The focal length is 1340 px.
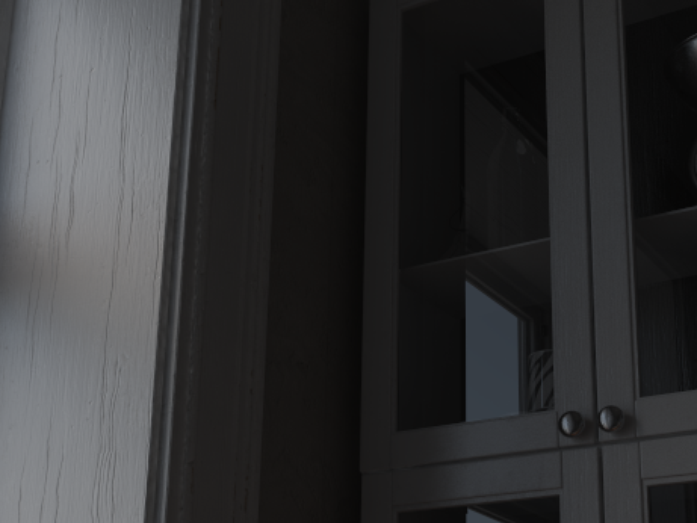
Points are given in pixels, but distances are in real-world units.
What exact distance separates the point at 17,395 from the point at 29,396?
0.03 meters

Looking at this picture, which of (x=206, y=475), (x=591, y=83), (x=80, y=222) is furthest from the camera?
(x=591, y=83)

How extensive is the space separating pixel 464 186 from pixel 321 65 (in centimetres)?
37

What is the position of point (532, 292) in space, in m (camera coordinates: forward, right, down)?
(2.07, 0.28, 0.05)

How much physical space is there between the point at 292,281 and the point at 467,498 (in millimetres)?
453

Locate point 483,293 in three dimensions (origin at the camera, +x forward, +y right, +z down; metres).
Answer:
(2.12, 0.21, 0.05)

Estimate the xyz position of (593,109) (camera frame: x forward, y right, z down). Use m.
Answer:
(2.12, 0.38, -0.23)

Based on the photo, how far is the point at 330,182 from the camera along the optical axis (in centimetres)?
233

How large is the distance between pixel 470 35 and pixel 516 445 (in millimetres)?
734

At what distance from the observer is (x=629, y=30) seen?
2.14m

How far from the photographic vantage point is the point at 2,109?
219 centimetres

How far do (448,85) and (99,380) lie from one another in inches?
32.2

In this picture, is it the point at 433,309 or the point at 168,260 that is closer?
the point at 168,260

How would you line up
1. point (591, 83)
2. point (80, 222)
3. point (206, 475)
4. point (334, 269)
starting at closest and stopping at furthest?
point (206, 475)
point (80, 222)
point (591, 83)
point (334, 269)

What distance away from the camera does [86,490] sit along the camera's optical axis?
181 centimetres

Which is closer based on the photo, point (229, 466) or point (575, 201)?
point (229, 466)

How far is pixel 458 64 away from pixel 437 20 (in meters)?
0.11

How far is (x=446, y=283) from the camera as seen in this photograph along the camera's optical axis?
2162mm

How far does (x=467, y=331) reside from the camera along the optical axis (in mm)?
2110

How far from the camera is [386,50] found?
7.83 ft

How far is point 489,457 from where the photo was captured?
2.01 m

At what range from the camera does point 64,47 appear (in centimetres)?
216

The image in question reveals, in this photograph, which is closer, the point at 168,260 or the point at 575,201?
the point at 168,260
